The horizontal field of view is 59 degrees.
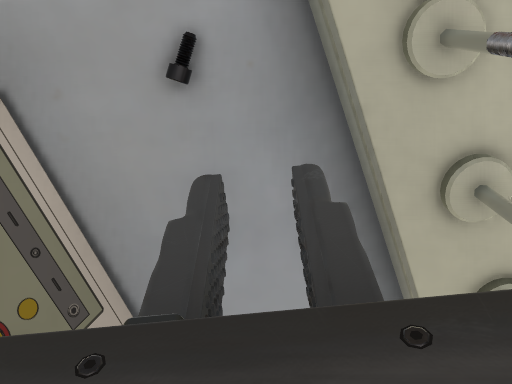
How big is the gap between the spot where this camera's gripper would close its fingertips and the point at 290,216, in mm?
59

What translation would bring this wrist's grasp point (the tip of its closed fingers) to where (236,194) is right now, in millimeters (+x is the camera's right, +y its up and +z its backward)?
(-10, -1, -50)

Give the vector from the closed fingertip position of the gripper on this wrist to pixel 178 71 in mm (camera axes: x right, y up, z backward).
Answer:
(-32, 49, -19)

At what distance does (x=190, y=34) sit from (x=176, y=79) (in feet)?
0.062

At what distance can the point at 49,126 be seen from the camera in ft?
0.650

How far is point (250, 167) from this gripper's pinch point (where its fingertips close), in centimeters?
4.7

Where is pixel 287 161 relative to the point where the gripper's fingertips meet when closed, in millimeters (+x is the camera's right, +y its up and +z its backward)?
(13, 15, -45)

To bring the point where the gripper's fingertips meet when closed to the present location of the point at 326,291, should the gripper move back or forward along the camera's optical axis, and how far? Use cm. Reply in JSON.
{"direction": "back", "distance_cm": 6.5}

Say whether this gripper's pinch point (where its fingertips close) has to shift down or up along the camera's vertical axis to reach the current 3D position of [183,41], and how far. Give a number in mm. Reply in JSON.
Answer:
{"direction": "up", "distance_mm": 62}

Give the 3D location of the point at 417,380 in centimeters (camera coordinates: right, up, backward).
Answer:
(2.2, -2.6, -6.2)

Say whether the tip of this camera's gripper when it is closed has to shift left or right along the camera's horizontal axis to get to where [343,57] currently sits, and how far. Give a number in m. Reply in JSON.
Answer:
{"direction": "right", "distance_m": 0.030}

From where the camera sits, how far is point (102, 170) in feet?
0.678

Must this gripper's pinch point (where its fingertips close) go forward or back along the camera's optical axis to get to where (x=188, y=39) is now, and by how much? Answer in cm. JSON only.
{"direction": "forward", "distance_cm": 1.9}

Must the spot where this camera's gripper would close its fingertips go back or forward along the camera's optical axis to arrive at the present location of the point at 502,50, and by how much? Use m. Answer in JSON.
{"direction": "back", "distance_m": 0.047}

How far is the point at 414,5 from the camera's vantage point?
0.502 feet

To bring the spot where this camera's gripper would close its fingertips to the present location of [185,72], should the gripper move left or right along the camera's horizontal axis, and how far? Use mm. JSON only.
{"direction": "left", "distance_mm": 30}

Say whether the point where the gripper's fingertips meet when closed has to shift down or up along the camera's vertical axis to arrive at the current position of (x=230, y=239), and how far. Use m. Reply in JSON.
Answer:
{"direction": "down", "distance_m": 0.023}

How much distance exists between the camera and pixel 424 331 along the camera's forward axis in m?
0.069
